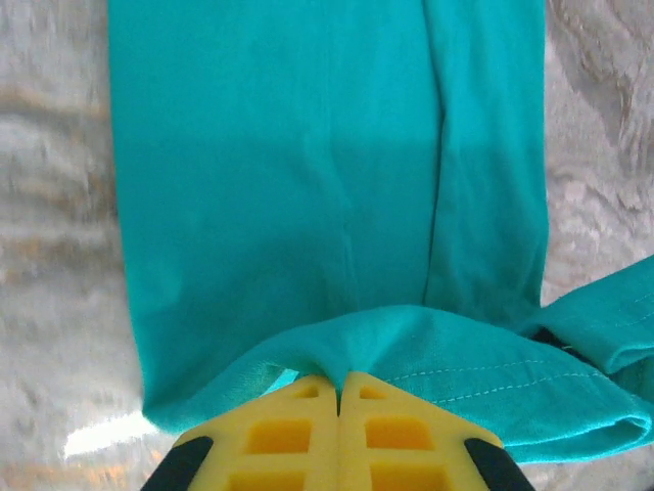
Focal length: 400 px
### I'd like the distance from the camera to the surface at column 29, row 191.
0.130 meters.

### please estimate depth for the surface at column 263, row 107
0.164 meters.

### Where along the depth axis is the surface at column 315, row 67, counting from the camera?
0.173 meters.

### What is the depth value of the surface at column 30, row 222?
0.131 meters.

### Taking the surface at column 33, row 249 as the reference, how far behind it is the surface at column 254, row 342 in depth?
0.036 meters.

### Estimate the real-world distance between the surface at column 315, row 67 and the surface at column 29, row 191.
0.118 meters.

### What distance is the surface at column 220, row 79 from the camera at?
0.154 meters.

